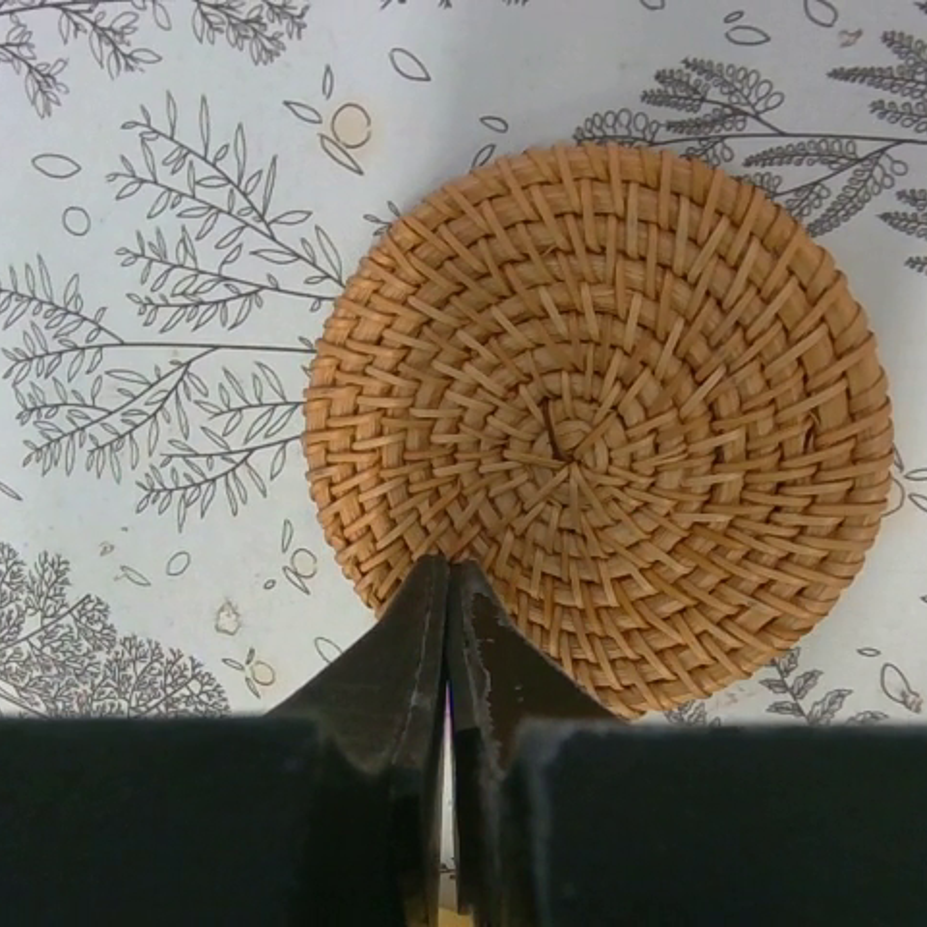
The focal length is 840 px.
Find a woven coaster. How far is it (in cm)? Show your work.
Pixel: (597, 400)
Edges: (340, 298), (876, 533)
Size in pixels = √((876 − 340)² + (533 − 298)²) = 585 px
Actual size ≈ 9.8 cm
Depth = focal length × actual size ÷ size in pixels = 840 × 9.8 ÷ 585 = 14.1 cm
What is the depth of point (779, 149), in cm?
12.6
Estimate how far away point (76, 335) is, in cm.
17.2
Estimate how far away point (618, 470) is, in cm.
14.3
